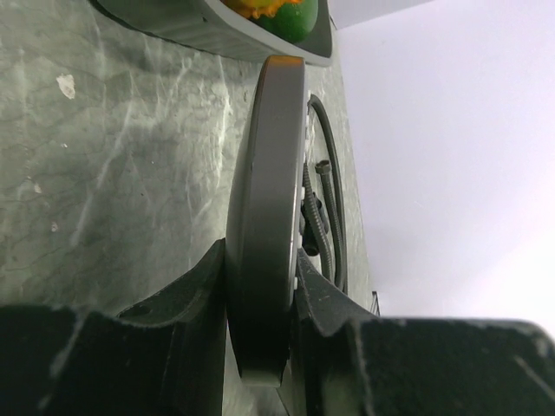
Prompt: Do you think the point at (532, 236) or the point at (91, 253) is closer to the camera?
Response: point at (91, 253)

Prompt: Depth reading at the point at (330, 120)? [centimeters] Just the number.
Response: 65.6

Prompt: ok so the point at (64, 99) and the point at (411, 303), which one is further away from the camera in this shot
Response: point at (411, 303)

